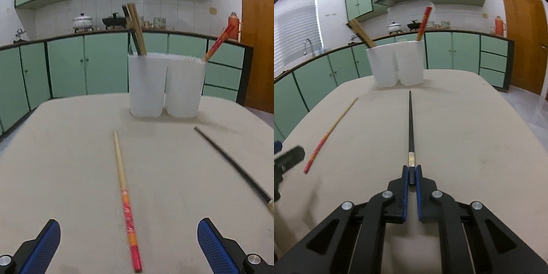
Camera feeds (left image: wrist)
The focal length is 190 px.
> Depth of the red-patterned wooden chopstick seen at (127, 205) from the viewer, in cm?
It's 17.7 centimeters away.
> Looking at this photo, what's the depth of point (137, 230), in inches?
Depth: 6.1 inches.
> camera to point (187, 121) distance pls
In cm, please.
36.8 centimeters, roughly.
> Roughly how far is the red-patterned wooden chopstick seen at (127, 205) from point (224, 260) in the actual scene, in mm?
They're about 122 millimeters apart.
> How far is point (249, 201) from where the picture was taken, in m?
Estimated at 0.186 meters.
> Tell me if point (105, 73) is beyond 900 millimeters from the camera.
Yes.
